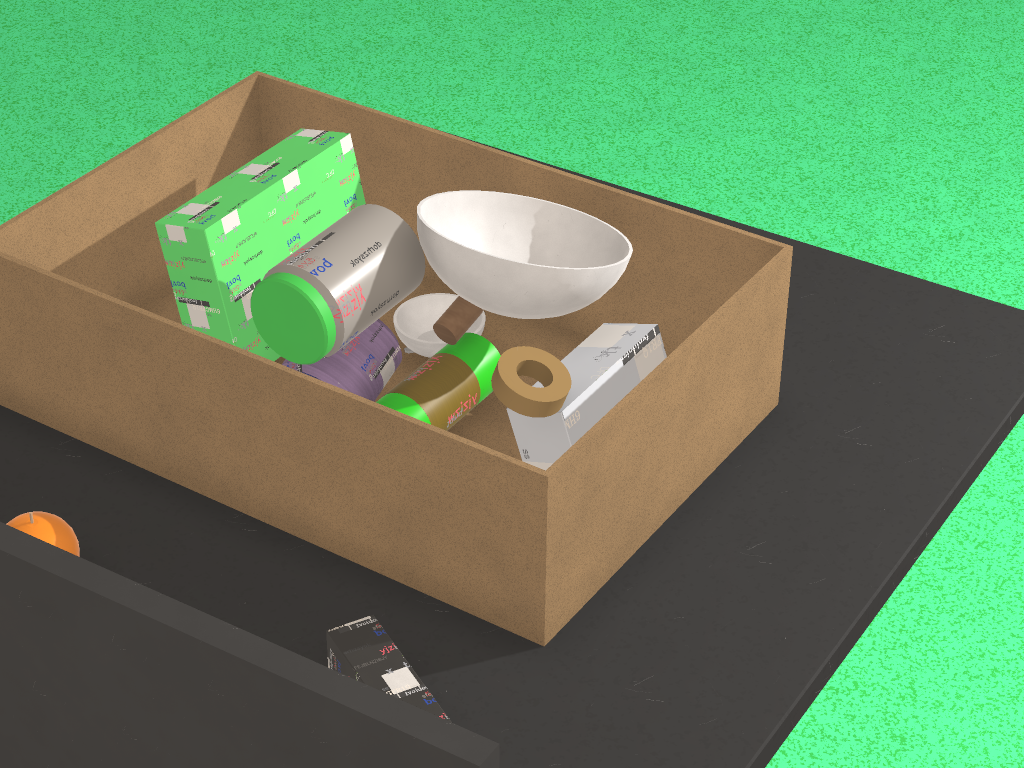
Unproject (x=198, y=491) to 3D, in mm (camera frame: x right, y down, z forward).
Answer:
(-272, 93, 1898)

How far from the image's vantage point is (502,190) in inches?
81.47

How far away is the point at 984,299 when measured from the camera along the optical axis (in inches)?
85.16

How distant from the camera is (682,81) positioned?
158.39 inches

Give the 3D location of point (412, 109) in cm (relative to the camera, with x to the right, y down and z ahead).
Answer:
(-17.9, -49.3, 392.6)

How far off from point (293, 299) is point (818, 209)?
1.966 m

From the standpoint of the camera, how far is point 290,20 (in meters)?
4.220

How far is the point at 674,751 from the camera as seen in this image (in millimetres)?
1645

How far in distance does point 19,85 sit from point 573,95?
39.83 inches

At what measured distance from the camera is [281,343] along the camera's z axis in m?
1.858

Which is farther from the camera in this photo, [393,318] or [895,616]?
[895,616]

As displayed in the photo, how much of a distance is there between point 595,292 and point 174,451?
38.9 cm

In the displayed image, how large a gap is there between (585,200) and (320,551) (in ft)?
1.399

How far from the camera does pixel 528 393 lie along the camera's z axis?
1.792 metres

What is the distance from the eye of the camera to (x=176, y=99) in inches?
155.51

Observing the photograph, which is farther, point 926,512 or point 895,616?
point 895,616

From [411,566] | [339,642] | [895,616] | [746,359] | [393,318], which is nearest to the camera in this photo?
[339,642]
